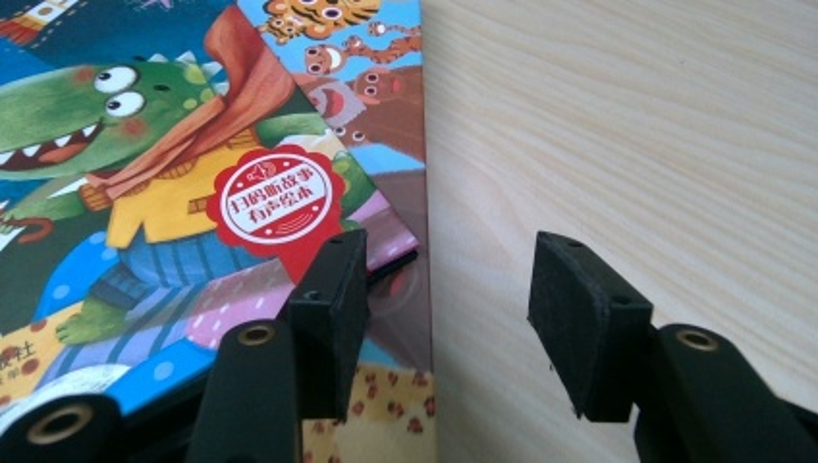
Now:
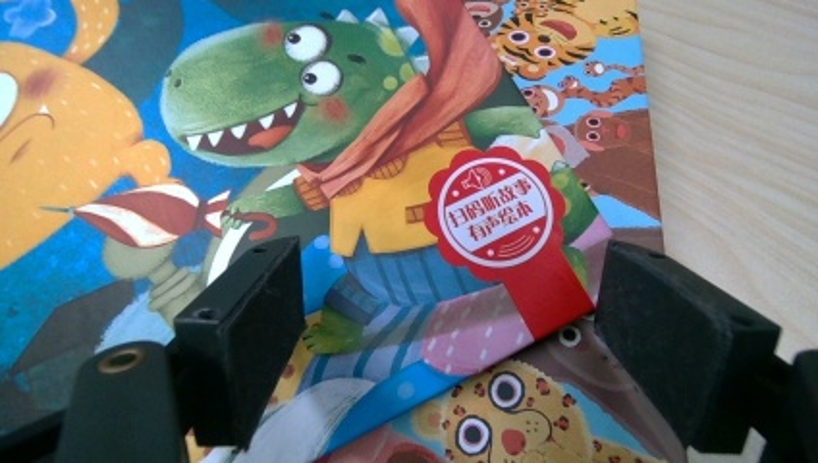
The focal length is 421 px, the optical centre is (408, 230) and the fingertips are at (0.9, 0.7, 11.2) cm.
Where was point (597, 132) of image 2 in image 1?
[374, 87]
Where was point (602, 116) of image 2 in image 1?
[381, 72]
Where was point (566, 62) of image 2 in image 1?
[351, 23]
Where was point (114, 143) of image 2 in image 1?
out of view
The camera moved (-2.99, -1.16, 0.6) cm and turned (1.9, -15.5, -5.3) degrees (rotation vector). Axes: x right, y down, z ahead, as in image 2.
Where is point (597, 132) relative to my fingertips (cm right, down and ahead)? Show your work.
Same point in image 1: (374, 87)
Lens distortion: small
With the camera's turn undone = (374, 87) rotated by (-1.9, 15.5, 5.3) degrees = (502, 103)
Shift in x = 502 - 597 = -95 px
Pixels from centre = 502 - 408 = 94 px
Depth = (focal length * move right - pixels from centre * move ahead) / shift = (421 * (-2.99) - 94 * 0.6) / (-95) = (-1258.79 - 56.4) / (-95) = -1315.19 / (-95) = 13.8 cm
Right of the camera = (x - centre x) * depth / focal length = (597 - 408) * 13.8 / 421 = 6.2 cm
Down from the camera = (y - centre y) * depth / focal length = (132 - 230) * 13.8 / 421 = -3.2 cm
Offset = (right, down, depth) - fingertips = (6.2, -3.2, 13.8) - (0.9, 0.7, 11.2) = (5.3, -3.9, 2.6) cm
Would the fingertips close on that exact spot? no
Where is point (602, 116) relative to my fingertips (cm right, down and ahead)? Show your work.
Same point in image 1: (381, 72)
Lens distortion: small
With the camera's turn undone = (381, 72) rotated by (-1.9, 15.5, 5.3) degrees = (510, 88)
Shift in x = 510 - 602 = -92 px
Pixels from centre = 510 - 408 = 102 px
Depth = (focal length * move right - pixels from centre * move ahead) / shift = (421 * (-2.99) - 102 * 0.6) / (-92) = (-1258.79 - 61.2) / (-92) = -1319.99 / (-92) = 14.3 cm
Right of the camera = (x - centre x) * depth / focal length = (602 - 408) * 14.3 / 421 = 6.6 cm
Down from the camera = (y - centre y) * depth / focal length = (116 - 230) * 14.3 / 421 = -3.9 cm
Offset = (right, down, depth) - fingertips = (6.6, -3.9, 14.3) - (0.9, 0.7, 11.2) = (5.7, -4.6, 3.1) cm
Would the fingertips close on that exact spot? no
